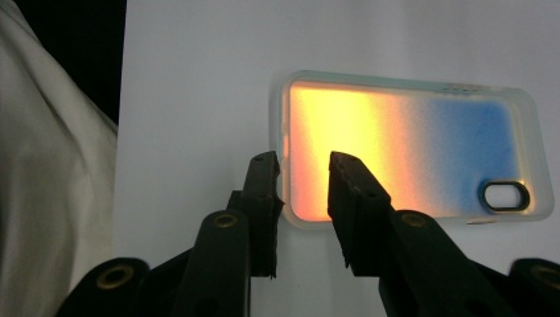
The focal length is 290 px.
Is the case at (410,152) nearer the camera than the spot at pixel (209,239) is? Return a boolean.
false
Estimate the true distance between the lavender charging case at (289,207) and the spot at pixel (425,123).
I don't see the lavender charging case anywhere in the frame.
